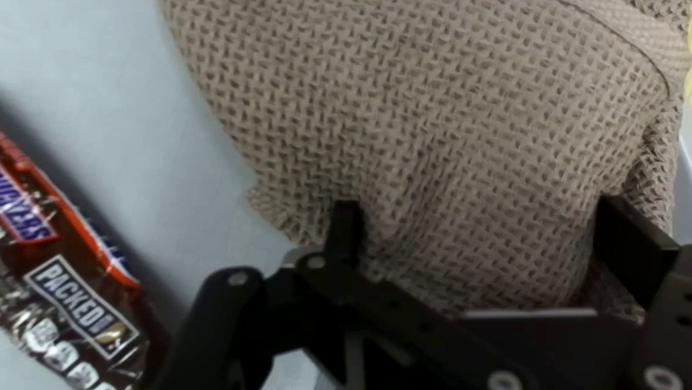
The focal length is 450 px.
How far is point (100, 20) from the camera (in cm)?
14.9
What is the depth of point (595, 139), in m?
0.142
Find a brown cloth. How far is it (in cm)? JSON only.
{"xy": [426, 103], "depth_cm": 14.1}
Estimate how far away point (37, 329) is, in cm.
13.0
